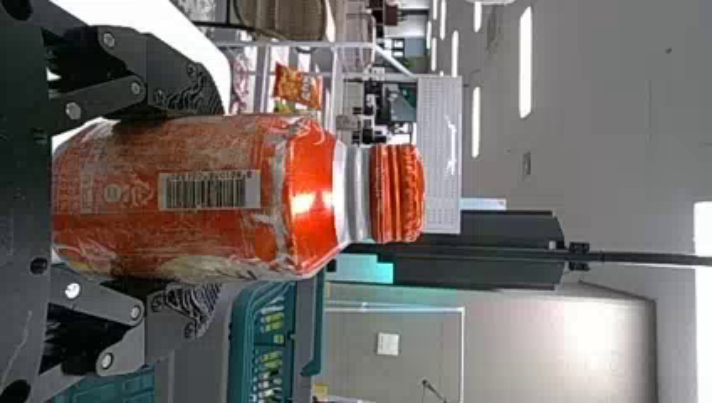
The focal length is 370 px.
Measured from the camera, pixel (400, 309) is 204 cm away.
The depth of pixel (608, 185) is 264 cm.
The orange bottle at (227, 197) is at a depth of 12 cm.
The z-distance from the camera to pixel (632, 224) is 237 cm.
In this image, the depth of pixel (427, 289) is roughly 224 cm.
